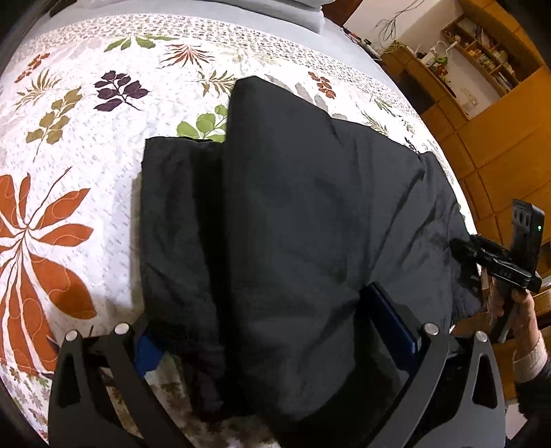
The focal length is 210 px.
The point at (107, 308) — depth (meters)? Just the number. 0.085
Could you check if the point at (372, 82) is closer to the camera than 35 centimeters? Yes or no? no
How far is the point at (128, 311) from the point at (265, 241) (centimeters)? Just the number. 9.4
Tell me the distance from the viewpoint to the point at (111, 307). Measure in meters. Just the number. 0.087
